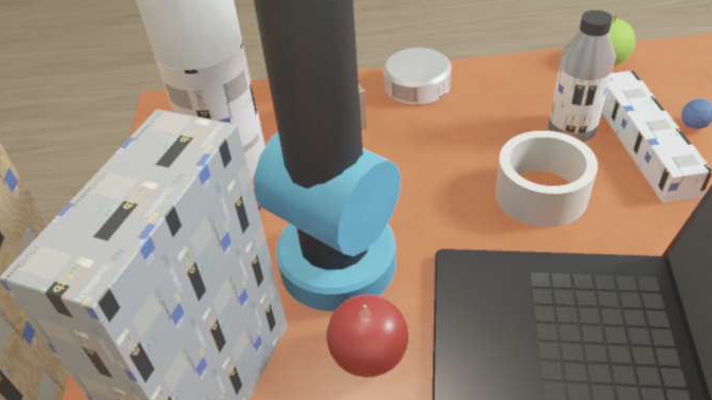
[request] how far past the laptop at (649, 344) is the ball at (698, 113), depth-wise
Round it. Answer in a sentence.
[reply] Seen from the camera, the ball at (698, 113) lies further off than the laptop at (649, 344) by about 7 inches.
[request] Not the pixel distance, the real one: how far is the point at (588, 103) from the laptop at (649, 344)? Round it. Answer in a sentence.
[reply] Taking depth into account, the point at (588, 103) and the laptop at (649, 344) are 11 inches apart.
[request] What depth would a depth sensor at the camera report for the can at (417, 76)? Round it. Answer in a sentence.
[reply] From where the picture was taken, the can at (417, 76) is about 31 inches away.
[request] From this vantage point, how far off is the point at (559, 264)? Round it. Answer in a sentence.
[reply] The point at (559, 264) is at a depth of 24 inches.
